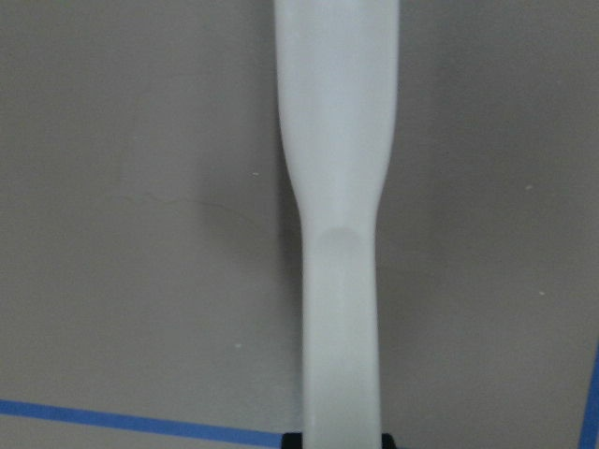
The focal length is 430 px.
Query: What depth does the camera see the point at 21,334 at?
[A] 270 millimeters
[B] 529 millimeters
Result: [A]
Query: Let me check the distance from the point at 342,139 to the point at 21,334.
[A] 114 millimeters
[B] 249 millimeters
Result: [B]
Query: As seen in the photo, which lies farther from the camera: the point at 368,339 or the point at 560,69?
[A] the point at 368,339
[B] the point at 560,69
Result: [B]
